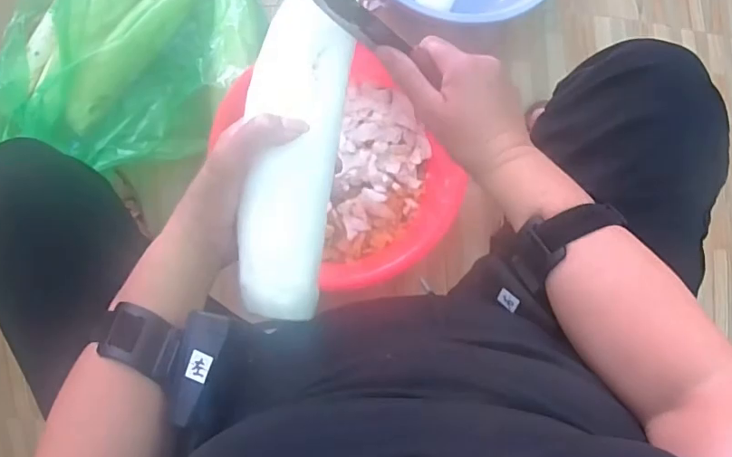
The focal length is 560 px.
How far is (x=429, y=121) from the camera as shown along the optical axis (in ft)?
1.239

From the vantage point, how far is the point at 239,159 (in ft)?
1.093

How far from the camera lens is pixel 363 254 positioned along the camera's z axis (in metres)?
0.729

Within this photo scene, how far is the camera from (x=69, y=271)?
40.3cm

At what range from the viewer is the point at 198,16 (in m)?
0.720

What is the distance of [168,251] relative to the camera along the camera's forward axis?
1.093 ft

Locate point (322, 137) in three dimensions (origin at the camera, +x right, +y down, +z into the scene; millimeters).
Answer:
(-28, -58, 355)

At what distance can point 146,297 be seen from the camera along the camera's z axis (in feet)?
1.065

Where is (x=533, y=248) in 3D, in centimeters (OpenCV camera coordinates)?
(10.6, 1.2, 34.3)

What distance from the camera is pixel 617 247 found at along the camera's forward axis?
0.319 meters

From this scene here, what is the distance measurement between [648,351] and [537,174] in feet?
0.452

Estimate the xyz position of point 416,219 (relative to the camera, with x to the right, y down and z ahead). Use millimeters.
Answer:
(67, -12, 740)

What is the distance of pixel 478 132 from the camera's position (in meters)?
0.367
